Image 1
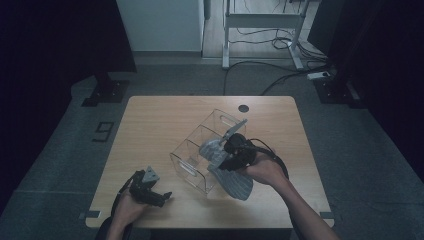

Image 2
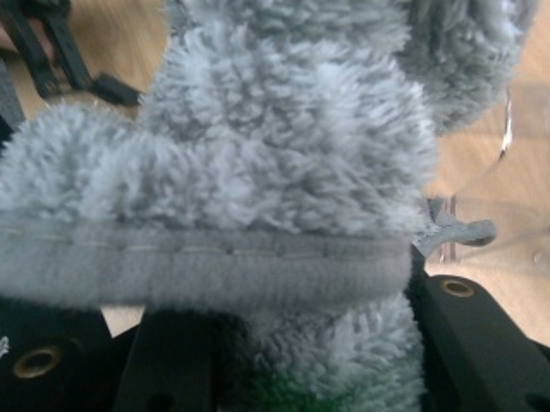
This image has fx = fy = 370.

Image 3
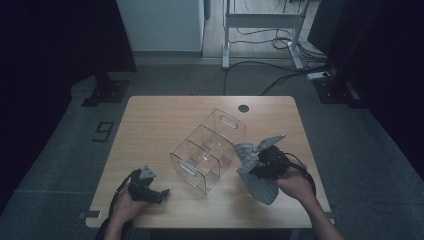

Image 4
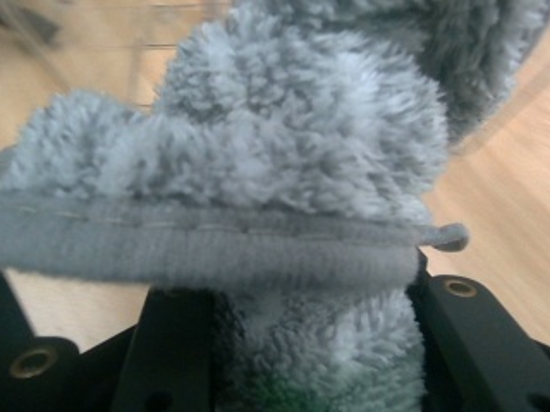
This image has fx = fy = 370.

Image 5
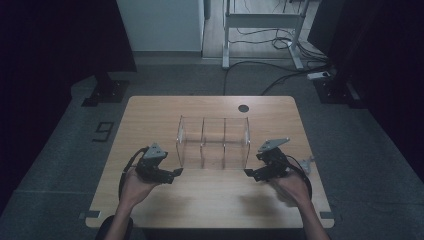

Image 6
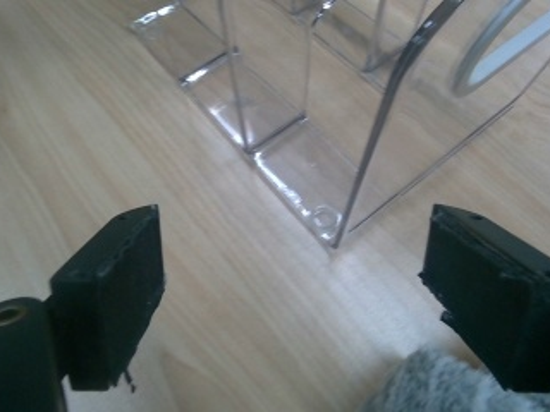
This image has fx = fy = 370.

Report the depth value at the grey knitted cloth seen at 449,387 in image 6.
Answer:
14 cm
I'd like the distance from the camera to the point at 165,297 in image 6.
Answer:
20 cm
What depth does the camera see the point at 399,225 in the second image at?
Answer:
6 cm
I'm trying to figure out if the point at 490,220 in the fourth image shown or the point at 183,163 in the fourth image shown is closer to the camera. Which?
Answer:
the point at 183,163 in the fourth image shown
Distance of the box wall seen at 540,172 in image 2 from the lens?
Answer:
27 cm
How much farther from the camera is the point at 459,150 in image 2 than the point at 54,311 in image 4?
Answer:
5 cm
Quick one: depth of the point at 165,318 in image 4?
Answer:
7 cm
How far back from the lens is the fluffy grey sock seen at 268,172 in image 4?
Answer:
6 cm
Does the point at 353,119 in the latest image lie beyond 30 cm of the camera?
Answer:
no
